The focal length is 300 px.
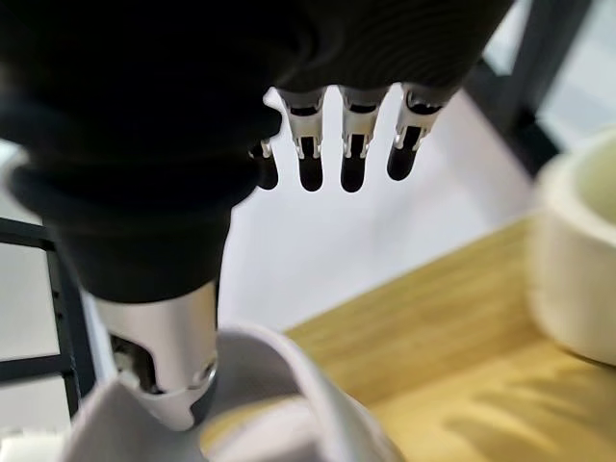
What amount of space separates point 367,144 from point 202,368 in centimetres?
12.7

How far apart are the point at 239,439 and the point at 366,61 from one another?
140mm

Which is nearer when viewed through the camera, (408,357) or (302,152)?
(302,152)

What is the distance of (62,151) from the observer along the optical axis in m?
0.042

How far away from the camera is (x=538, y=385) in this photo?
13.5 cm

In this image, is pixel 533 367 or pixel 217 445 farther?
pixel 533 367

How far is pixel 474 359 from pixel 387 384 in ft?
0.178

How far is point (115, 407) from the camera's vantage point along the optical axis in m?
0.113

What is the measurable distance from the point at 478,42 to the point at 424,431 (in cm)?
15.0

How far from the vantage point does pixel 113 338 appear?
6.7 centimetres

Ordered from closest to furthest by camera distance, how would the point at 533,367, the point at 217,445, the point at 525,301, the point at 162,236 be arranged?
the point at 162,236, the point at 217,445, the point at 533,367, the point at 525,301

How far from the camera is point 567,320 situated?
0.141 m

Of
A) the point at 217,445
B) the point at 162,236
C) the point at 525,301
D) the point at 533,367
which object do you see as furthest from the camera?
the point at 525,301

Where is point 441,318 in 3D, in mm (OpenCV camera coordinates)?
(96, 47, 196)

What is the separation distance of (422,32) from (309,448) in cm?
12.9

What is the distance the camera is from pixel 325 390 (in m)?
0.090

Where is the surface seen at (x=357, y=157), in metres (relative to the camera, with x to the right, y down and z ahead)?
(0.034, -0.046, 0.159)

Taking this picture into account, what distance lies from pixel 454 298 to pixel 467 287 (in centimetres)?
1.1

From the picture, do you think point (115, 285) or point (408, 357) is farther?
point (408, 357)

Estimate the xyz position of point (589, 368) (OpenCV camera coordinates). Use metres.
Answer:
(0.130, 0.054, 0.131)

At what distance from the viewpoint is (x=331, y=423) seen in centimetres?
8.1

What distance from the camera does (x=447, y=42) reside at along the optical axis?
0.063 meters

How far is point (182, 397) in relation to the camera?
0.274 ft
